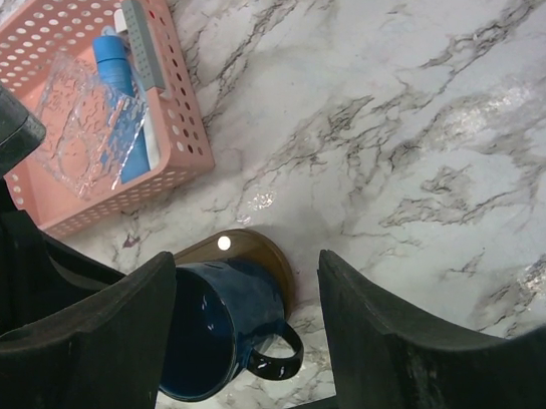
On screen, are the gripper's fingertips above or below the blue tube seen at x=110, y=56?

below

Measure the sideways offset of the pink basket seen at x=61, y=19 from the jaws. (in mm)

left 196

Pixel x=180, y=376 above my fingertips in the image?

no

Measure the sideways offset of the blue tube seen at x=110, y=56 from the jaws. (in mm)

left 137

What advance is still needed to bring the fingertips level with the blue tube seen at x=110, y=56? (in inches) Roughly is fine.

11

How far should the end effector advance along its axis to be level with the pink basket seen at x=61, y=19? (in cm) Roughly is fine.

32

